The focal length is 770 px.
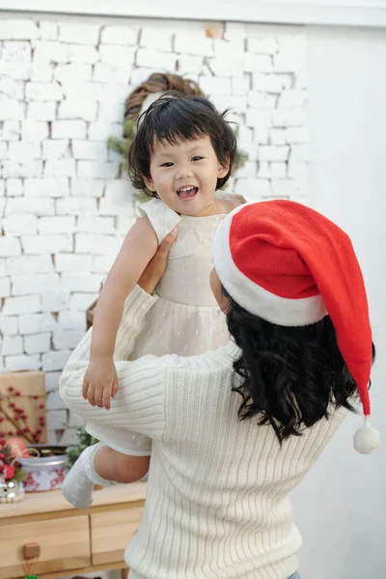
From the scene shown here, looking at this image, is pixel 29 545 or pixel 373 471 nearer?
pixel 29 545

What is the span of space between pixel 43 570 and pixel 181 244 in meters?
1.12

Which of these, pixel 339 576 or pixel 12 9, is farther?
pixel 339 576

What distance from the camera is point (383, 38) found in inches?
110

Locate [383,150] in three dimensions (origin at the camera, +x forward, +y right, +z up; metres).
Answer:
(2.83, 0.70, 0.51)

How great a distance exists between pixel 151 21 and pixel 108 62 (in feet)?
0.66

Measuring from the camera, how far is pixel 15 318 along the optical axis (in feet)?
8.04

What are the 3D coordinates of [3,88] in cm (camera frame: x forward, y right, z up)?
(239, -59, 63)

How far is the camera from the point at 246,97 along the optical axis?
266 cm

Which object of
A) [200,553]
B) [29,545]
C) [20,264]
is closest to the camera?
[200,553]

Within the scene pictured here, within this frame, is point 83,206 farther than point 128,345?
Yes

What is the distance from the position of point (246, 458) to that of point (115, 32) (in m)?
1.74

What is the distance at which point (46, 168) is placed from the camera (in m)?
2.45

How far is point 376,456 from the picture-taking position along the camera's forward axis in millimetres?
2857

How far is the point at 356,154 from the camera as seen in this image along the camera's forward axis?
2.80 m

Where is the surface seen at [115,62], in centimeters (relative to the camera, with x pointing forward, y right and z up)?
(250, -25, 74)

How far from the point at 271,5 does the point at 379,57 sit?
1.52 feet

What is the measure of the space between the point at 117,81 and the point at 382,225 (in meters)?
1.10

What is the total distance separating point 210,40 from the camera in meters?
2.59

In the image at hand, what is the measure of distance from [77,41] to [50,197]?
1.66ft

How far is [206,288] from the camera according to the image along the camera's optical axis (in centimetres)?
147

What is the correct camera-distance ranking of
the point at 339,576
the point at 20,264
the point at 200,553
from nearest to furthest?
the point at 200,553 → the point at 20,264 → the point at 339,576

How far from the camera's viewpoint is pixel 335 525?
2.85 meters
